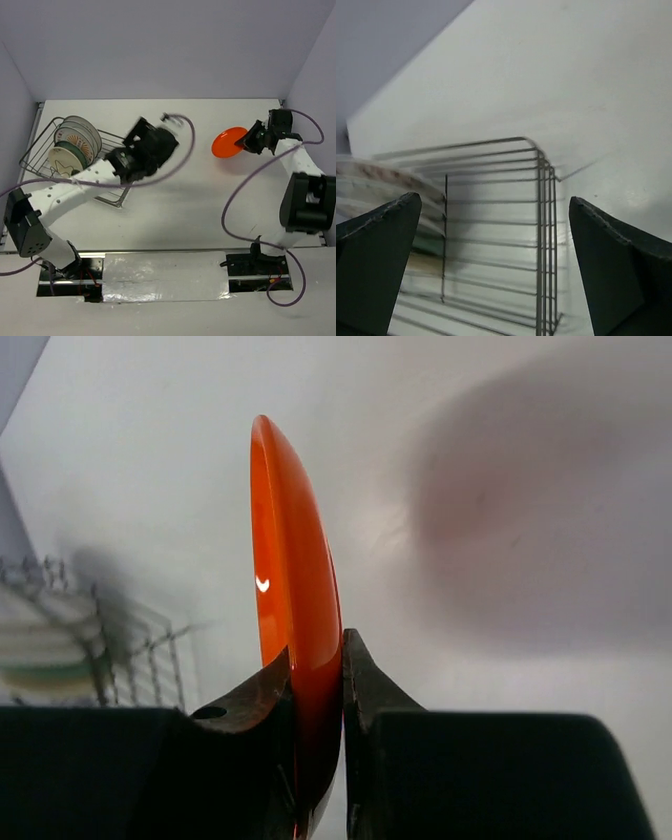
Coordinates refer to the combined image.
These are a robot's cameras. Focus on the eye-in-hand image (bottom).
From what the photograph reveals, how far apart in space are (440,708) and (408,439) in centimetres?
17.5

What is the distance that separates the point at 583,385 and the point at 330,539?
17.4cm

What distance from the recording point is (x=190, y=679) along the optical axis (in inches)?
19.50

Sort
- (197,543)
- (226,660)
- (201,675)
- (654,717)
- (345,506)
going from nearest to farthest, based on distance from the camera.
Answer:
(654,717)
(345,506)
(197,543)
(226,660)
(201,675)

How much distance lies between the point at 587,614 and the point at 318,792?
0.550 ft

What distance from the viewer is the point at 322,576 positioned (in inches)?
4.43

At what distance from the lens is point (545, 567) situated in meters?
0.212

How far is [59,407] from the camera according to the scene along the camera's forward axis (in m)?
0.518

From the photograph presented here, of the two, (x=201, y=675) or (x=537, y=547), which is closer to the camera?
(x=537, y=547)

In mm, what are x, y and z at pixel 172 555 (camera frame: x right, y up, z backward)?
(-185, 32, -439)

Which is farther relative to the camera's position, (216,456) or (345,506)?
(216,456)

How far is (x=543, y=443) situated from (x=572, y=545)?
5.2 cm

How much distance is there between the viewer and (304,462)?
0.957ft

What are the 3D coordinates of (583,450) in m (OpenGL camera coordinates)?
(0.109, 0.062, -0.188)

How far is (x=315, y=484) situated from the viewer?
0.955ft

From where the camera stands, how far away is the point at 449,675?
26.6 cm

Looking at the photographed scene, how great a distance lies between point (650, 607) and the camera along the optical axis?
0.188 m
